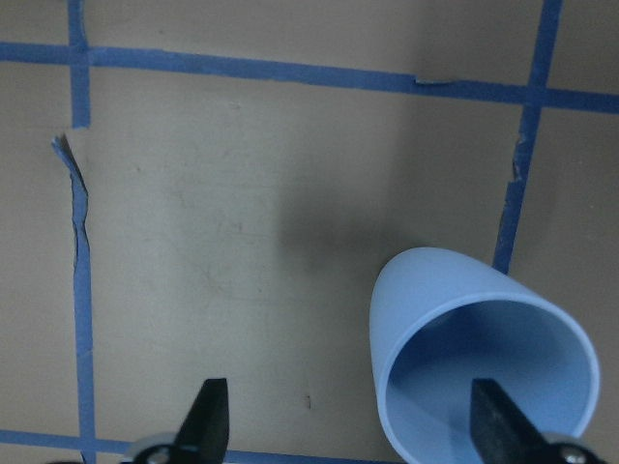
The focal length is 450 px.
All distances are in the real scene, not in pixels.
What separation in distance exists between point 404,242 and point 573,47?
13.3 centimetres

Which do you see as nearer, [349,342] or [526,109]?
[526,109]

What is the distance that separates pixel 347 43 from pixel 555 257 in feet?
0.551

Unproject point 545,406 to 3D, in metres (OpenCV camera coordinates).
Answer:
(0.095, 0.071, 0.183)

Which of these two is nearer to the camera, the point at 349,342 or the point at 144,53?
the point at 144,53

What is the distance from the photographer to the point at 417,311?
0.167 m

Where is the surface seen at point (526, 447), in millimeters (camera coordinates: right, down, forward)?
(53, 53, 111)

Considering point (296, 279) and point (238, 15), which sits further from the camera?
point (296, 279)

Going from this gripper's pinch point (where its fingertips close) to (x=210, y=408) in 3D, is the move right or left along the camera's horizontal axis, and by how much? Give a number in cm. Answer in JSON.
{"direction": "left", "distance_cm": 4.1}

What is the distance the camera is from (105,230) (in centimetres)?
25.5

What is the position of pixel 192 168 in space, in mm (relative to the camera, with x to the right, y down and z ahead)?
(-66, -36, 247)

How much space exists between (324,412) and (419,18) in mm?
234

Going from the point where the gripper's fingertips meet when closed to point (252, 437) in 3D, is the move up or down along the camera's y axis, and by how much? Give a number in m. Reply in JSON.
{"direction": "down", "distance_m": 0.073}

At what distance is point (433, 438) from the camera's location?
0.614 feet

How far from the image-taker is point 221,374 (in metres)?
0.277

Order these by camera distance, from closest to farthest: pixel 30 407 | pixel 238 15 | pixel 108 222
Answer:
pixel 238 15 < pixel 108 222 < pixel 30 407

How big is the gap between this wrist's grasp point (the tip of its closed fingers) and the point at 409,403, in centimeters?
6.0

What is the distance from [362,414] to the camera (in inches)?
11.18

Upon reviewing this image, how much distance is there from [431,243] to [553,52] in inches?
4.62

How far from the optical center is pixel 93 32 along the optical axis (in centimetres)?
23.0

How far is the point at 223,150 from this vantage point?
244 millimetres

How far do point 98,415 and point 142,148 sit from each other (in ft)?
0.565

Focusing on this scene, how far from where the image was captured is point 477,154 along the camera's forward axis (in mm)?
245

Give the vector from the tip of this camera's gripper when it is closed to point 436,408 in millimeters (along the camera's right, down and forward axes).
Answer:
(46, 24, 50)

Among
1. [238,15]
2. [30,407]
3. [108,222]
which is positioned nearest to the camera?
[238,15]

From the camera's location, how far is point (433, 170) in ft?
0.810
